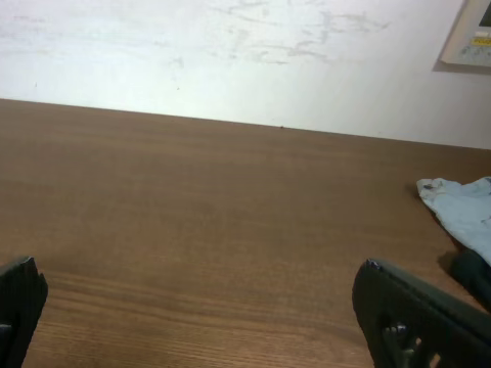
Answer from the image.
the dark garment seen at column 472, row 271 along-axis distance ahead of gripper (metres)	0.194
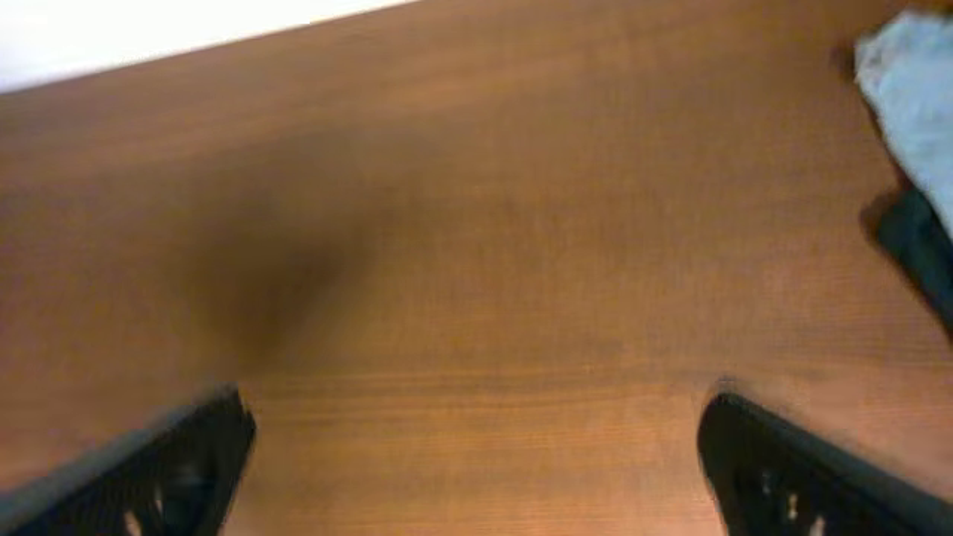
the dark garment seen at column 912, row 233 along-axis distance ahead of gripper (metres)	0.238
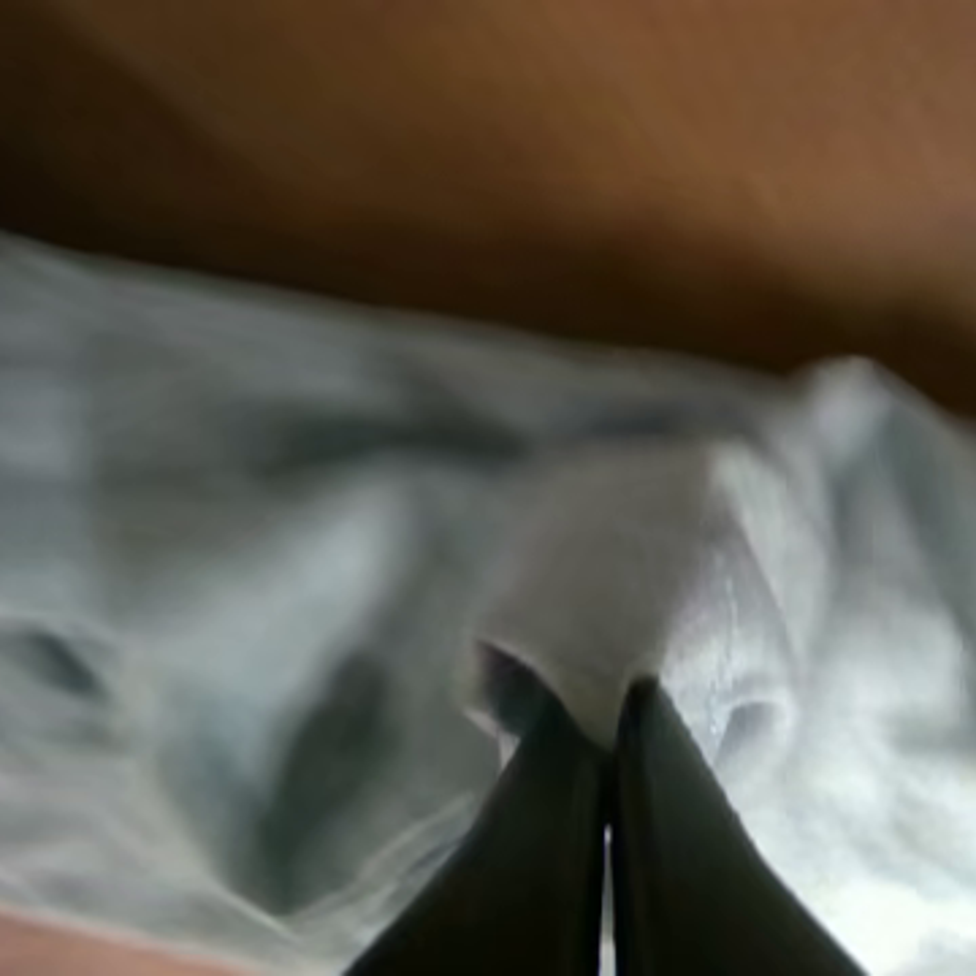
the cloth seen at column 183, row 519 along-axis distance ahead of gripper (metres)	0.058
